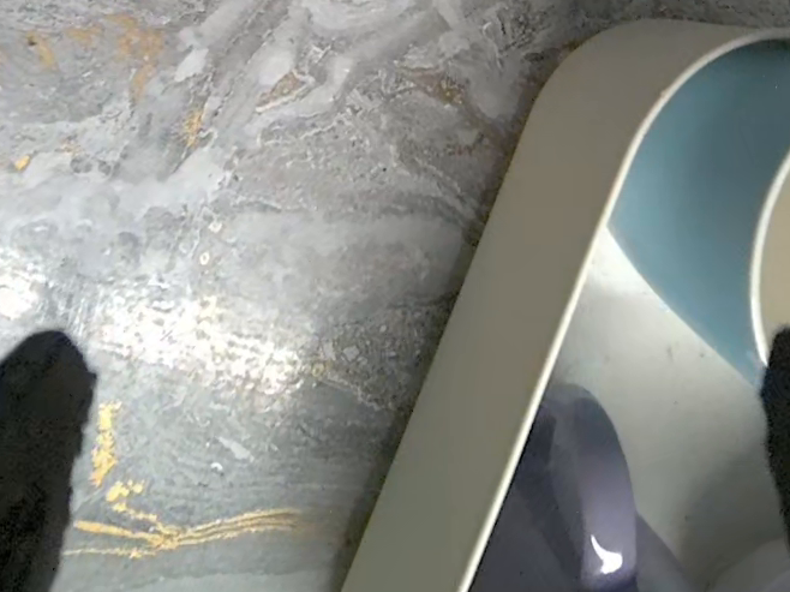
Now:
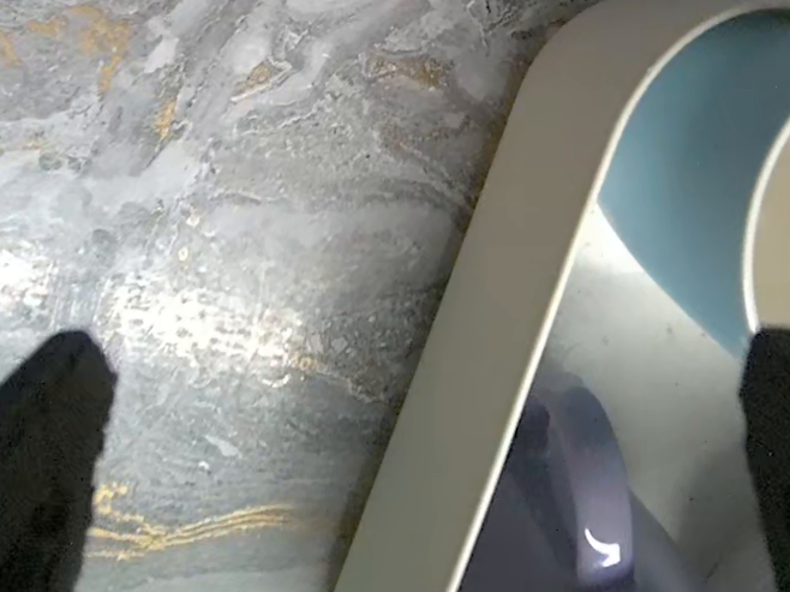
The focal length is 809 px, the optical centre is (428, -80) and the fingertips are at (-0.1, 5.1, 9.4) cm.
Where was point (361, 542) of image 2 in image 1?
[367, 547]
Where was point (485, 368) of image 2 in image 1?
[495, 378]
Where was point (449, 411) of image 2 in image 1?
[459, 419]
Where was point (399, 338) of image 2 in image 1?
[408, 348]
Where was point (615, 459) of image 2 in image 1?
[620, 469]
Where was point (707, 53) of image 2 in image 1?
[718, 79]
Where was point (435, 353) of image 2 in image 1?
[444, 364]
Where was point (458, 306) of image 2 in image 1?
[467, 318]
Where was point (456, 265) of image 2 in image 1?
[467, 279]
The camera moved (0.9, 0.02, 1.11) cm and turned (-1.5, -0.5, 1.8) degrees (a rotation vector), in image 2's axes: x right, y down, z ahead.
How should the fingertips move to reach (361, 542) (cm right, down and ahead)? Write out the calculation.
Match in image 1: (367, 547)
Lens distortion: small
Corrected for the turn = (367, 547) rotated by (1.5, 0.5, -1.8) degrees = (394, 515)
Parallax in x = 394 - 361 = 33 px
Pixels from centre = 394 - 428 = -34 px
Depth = (focal length * move right - pixels from centre * move ahead) / parallax = (809 * 0.9 - (-34) * 1.11) / 33 = (728.1 - (-37.74)) / 33 = 765.84 / 33 = 23.2 cm
Right of the camera: about -1.9 cm
Down from the camera: about 16.7 cm
From the fingertips = (right, down, depth) - fingertips = (-1.9, 16.7, 23.2) - (-0.1, 5.1, 9.4) = (-1.8, 11.6, 13.8) cm
Between the fingers? no
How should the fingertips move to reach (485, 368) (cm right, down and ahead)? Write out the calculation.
Match in image 1: (495, 378)
Lens distortion: small
Corrected for the turn = (495, 378) rotated by (1.5, 0.5, -1.8) degrees = (515, 348)
Parallax in x = 515 - 485 = 30 px
Pixels from centre = 515 - 428 = 87 px
Depth = (focal length * move right - pixels from centre * move ahead) / parallax = (809 * 0.9 - 87 * 1.11) / 30 = (728.1 - 96.57) / 30 = 631.53 / 30 = 21.1 cm
Right of the camera: about 1.5 cm
Down from the camera: about 11.0 cm
From the fingertips = (right, down, depth) - fingertips = (1.5, 11.0, 21.1) - (-0.1, 5.1, 9.4) = (1.6, 5.9, 11.7) cm
Between the fingers? no
